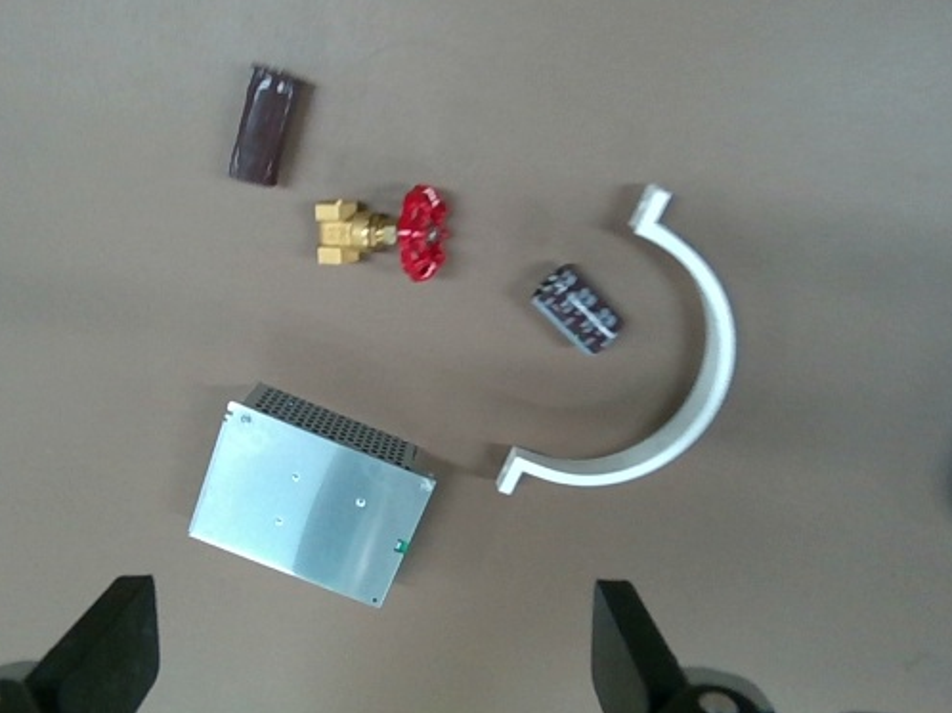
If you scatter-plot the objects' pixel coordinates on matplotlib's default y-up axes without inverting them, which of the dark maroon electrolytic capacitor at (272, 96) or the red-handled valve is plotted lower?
The dark maroon electrolytic capacitor.
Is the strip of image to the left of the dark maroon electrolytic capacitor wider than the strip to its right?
No.
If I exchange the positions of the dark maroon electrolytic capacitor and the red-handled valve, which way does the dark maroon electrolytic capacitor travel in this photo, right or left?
Right.
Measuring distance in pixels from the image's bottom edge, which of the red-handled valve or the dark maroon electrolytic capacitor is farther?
The dark maroon electrolytic capacitor.
